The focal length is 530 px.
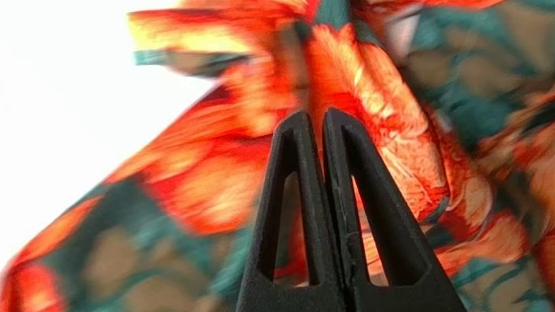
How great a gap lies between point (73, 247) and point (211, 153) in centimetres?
7.0

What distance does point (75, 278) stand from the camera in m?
0.217

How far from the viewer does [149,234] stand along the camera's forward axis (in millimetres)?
226

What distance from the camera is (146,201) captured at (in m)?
0.227

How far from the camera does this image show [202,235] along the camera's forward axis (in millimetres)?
230

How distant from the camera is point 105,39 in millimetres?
248

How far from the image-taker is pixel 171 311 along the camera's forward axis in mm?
227

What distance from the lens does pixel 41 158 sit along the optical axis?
233 millimetres

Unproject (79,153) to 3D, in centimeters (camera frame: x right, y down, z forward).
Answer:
(-9.1, -0.1, 23.9)

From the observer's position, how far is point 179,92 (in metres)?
0.257

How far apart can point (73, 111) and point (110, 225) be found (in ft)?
0.188

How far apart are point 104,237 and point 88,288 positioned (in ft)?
0.070

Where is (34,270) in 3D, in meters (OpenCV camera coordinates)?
(-0.100, 0.047, 0.215)

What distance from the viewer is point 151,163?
0.753 ft

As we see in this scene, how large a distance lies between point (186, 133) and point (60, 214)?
66 millimetres

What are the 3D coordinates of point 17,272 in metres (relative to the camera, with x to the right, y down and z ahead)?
(-0.107, 0.048, 0.215)
